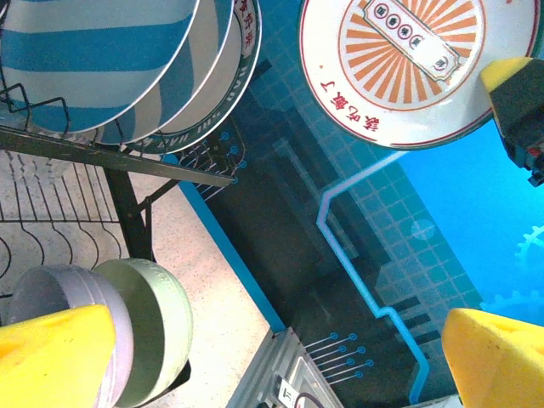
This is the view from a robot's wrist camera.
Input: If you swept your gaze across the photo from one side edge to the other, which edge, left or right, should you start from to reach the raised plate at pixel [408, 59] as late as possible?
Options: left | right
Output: left
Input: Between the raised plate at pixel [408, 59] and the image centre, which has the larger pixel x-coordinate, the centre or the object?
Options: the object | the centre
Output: the object
